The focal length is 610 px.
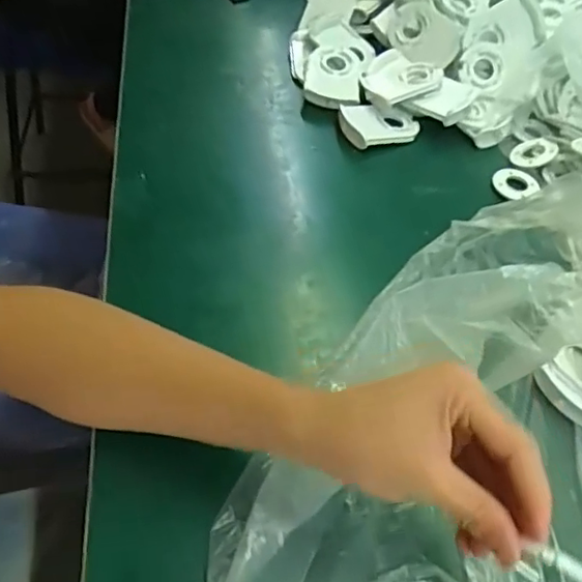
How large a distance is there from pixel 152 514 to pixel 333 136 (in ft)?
1.339

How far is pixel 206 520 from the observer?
0.370 m

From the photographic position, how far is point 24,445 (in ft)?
3.871

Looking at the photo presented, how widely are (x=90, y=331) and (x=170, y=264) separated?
152 millimetres

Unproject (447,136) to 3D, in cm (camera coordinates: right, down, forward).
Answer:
(16.4, -16.2, 64.2)

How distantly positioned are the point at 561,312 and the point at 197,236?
0.291 meters

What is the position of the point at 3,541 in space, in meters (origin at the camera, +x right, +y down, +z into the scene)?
(-0.238, 0.207, 0.508)

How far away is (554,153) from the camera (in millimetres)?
611

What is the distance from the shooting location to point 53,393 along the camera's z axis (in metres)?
0.362

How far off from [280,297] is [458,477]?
23.7 cm

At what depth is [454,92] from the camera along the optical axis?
648 mm

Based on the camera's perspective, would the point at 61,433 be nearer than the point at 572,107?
No

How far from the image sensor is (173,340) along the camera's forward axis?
36.5cm

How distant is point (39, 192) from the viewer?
62.75 inches

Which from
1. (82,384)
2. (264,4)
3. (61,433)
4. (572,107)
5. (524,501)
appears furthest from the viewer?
(61,433)

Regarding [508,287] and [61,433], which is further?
[61,433]

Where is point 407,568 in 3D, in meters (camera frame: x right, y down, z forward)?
(0.069, 0.164, 0.364)

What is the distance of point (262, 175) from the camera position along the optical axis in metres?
0.566

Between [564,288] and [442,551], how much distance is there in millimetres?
187

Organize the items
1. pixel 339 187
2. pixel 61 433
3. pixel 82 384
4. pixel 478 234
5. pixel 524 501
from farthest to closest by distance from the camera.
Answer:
pixel 61 433 → pixel 339 187 → pixel 478 234 → pixel 82 384 → pixel 524 501

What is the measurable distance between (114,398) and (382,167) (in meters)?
0.364

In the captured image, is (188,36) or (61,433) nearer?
(188,36)

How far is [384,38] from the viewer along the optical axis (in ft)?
2.292
